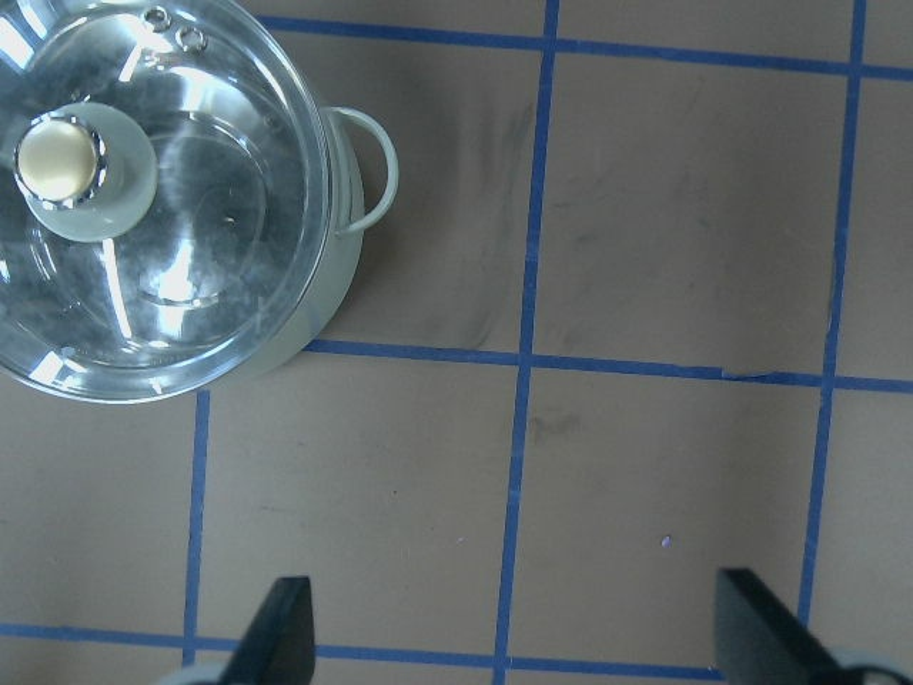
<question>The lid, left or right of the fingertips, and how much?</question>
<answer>7.1 in left</answer>
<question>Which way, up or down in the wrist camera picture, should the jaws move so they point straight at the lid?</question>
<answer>up</answer>
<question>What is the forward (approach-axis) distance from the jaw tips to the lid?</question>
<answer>about 6.5 in</answer>
